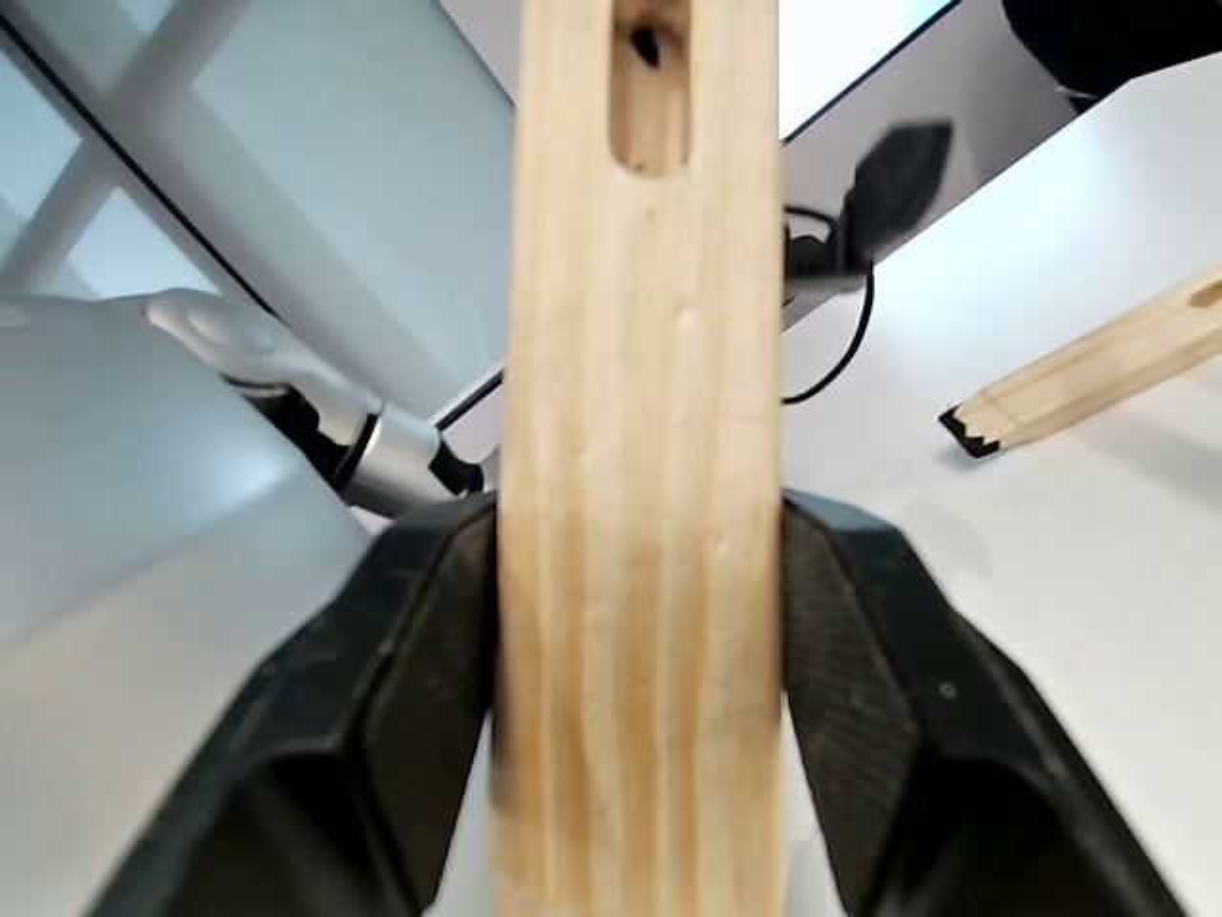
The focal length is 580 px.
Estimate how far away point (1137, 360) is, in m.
0.270
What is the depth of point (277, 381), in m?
0.298
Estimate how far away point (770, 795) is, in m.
0.079
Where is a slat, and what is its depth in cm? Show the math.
Position in the image: (638, 705)
Endpoints: (505, 458), (778, 458)
Size in pixels = 778 - 505 = 273 px
Actual size ≈ 3.8 cm
Distance = focal length × actual size / size in pixels = 580 × 3.8 / 273 = 8.1 cm
